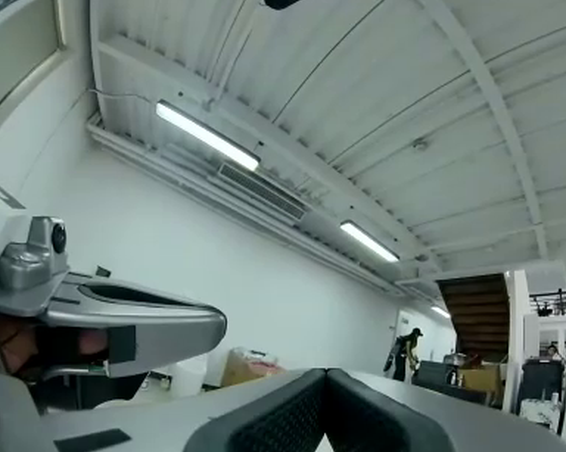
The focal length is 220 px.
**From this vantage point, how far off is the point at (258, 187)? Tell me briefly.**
Approximately 9.3 feet.

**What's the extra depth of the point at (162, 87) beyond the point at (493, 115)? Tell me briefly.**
Around 3.2 feet, I think.

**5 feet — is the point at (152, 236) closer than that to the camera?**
no

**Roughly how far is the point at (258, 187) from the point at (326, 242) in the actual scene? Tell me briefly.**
5.6 feet or so.

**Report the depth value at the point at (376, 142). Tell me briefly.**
It's 6.2 feet away.

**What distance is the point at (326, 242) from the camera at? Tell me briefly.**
I'd estimate 12.8 feet.

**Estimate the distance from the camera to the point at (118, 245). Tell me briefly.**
That's 9.0 feet.

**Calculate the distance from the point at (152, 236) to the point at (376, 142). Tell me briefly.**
Best guess: 9.7 feet.

